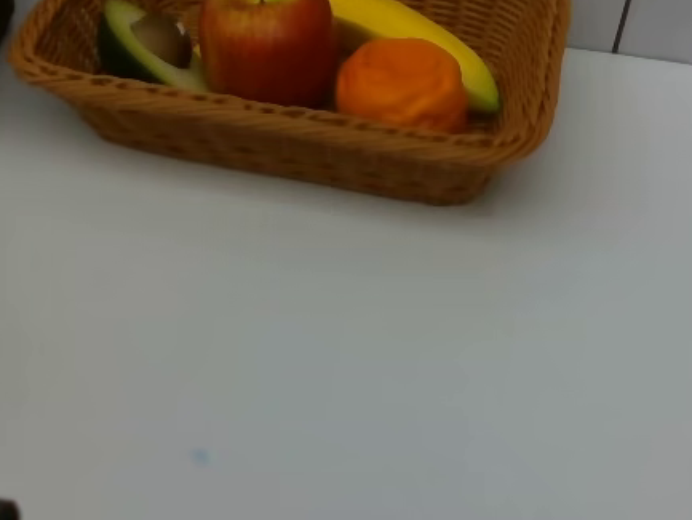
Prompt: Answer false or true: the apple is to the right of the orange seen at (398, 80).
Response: False.

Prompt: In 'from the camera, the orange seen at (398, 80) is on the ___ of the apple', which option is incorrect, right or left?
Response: Left.

